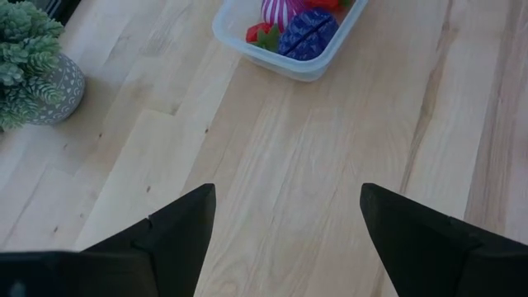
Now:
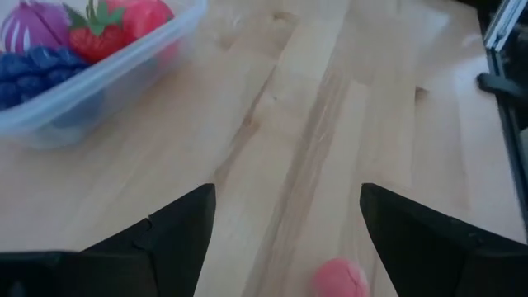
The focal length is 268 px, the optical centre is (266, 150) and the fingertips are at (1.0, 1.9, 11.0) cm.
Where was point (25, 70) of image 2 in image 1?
[308, 30]
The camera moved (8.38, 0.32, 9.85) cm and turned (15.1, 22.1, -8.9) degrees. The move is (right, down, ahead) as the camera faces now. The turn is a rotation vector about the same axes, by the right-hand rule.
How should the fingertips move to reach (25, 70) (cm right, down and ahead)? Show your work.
In image 1: (308, 30)
Lens distortion: small
Corrected for the turn = (308, 30) rotated by (-15.1, -22.1, 8.9) degrees = (215, 107)
Disparity in x = 215 − 25 = 190 px
Pixels from centre = 215 − 266 = -51 px
Depth = (focal length × move right − pixels from centre × move ahead) / disparity = (268 × 8.38 − (-51) × 9.85) / 190 = (2245.84 − (-502.35)) / 190 = 2748.19 / 190 = 14.5 cm
Right of the camera ≈ -13.2 cm
Down from the camera ≈ -4.4 cm
Offset = (right, down, depth) − fingertips = (-13.2, -4.4, 14.5) − (1.0, 1.9, 11.0) = (-14.2, -6.3, 3.5) cm
Between the fingers? no
